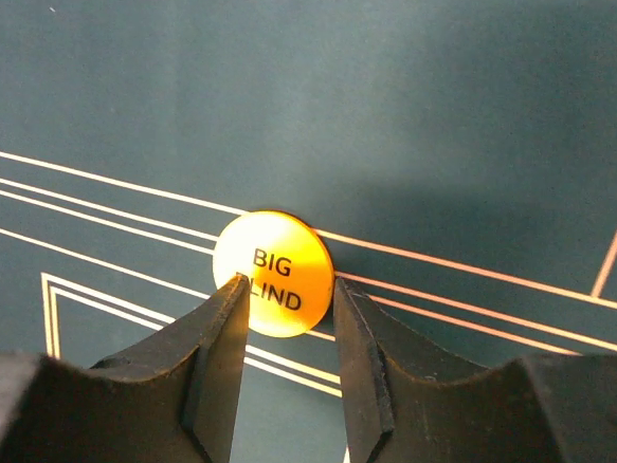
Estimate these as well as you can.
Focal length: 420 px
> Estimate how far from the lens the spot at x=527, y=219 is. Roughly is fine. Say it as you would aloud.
one hundred twenty-four millimetres
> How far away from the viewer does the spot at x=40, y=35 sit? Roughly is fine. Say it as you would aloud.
one hundred sixty-four millimetres
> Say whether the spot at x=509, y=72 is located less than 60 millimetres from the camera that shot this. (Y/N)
N
